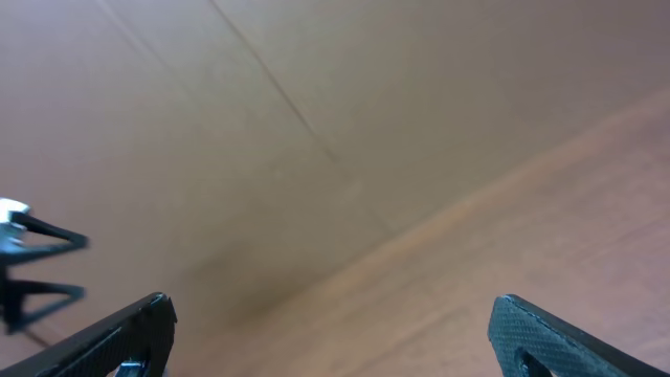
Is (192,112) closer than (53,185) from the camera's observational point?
Yes

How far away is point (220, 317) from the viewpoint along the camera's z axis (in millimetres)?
768

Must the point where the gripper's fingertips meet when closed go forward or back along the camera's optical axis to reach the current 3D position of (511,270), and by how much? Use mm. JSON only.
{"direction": "forward", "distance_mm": 295}

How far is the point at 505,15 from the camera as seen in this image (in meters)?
0.510

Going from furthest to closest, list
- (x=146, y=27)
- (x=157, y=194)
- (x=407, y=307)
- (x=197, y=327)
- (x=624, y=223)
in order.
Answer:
(x=197, y=327) > (x=157, y=194) > (x=146, y=27) > (x=407, y=307) > (x=624, y=223)

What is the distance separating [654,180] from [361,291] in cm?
40.4

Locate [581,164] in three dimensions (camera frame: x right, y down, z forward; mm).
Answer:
(350, -31, 471)

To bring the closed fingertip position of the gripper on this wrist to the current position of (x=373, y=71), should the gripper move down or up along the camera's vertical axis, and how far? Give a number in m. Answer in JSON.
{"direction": "up", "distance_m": 0.224}

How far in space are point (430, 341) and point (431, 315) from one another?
39 mm

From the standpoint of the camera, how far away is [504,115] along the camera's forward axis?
0.560 meters

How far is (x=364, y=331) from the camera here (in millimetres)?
469

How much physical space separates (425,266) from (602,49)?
0.427 metres

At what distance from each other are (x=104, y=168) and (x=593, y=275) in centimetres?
78.4

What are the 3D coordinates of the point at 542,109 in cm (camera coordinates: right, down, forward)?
(34.4, -12.7, 55.0)

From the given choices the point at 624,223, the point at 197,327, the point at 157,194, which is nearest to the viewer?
the point at 624,223

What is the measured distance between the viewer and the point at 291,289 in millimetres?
722

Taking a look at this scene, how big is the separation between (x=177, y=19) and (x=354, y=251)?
0.518m

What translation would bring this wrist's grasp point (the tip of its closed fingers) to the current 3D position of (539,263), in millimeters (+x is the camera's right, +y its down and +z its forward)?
(229, 49, 277)

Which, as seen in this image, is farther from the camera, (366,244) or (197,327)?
(197,327)

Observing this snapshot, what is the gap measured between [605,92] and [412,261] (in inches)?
15.95

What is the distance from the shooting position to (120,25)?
1.857 ft

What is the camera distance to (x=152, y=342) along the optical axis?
84mm

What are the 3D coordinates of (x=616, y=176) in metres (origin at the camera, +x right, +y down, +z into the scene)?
(0.345, -0.013, 0.408)

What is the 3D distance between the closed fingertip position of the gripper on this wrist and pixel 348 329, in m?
0.441

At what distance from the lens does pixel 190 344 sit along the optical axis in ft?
2.638

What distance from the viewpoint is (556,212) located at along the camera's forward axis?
424 millimetres

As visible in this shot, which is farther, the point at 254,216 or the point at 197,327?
the point at 197,327
